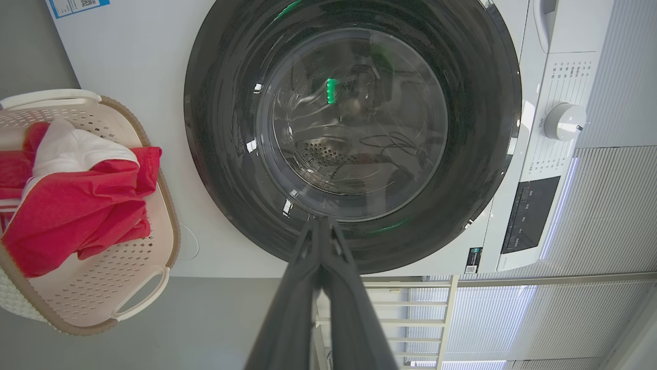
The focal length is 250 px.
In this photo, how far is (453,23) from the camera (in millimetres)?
289

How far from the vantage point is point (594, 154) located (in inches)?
39.57

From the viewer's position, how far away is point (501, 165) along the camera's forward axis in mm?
326

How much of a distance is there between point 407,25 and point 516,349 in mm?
1922

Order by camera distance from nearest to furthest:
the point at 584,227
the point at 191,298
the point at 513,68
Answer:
the point at 513,68 < the point at 191,298 < the point at 584,227

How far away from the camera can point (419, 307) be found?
150.6 centimetres

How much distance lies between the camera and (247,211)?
16.06 inches

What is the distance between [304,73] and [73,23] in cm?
35.7

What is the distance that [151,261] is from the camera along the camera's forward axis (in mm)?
406

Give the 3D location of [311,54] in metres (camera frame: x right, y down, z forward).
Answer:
(-0.024, -0.175, 0.348)

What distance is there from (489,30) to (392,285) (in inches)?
59.56

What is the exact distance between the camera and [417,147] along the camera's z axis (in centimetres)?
37.7

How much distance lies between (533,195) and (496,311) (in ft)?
4.34

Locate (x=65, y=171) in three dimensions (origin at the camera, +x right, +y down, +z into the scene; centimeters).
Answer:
(-31.0, -1.0, 28.1)

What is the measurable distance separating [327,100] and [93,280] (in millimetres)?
440

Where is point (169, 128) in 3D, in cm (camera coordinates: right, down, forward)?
(-25.6, -8.3, 39.9)

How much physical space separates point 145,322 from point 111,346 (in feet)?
0.26

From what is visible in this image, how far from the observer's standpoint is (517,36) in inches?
12.25

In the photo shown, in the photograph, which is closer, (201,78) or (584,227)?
(201,78)

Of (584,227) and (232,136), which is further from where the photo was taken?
(584,227)

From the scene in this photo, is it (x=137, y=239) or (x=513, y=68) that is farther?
(x=137, y=239)

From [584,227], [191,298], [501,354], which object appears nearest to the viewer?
[191,298]

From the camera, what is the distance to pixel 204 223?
1.560 feet
